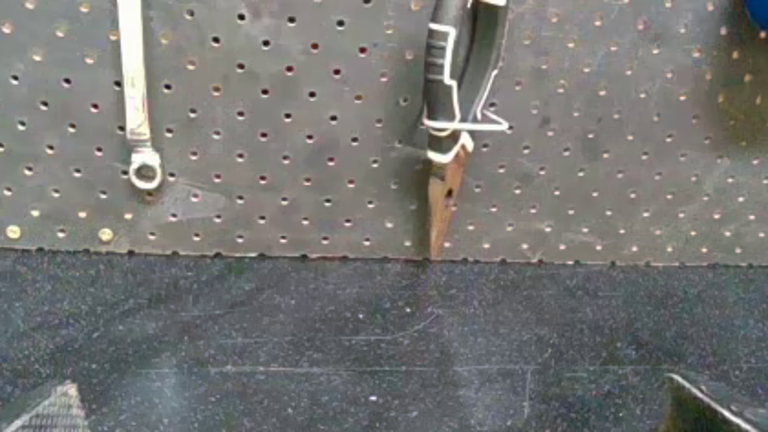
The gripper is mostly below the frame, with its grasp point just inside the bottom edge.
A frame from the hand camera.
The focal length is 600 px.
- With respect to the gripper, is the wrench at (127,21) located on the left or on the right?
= left
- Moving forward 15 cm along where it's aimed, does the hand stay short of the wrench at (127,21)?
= Yes
